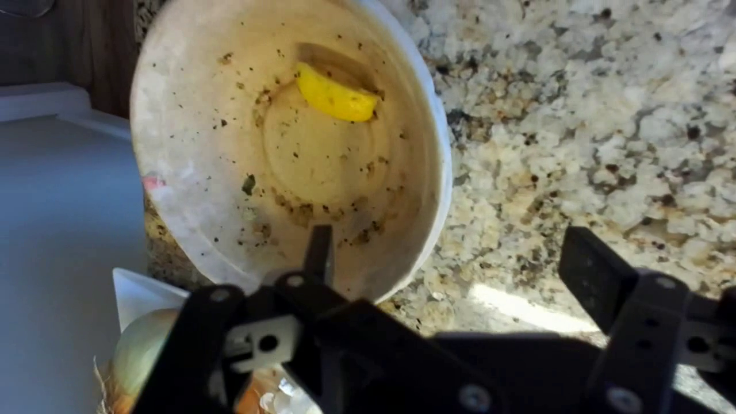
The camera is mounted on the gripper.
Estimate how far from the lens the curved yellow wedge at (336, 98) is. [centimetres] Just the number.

25.5

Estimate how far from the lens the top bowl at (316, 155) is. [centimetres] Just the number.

29.3

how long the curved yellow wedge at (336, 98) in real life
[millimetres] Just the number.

54

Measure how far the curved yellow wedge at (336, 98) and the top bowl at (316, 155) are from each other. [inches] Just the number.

2.0

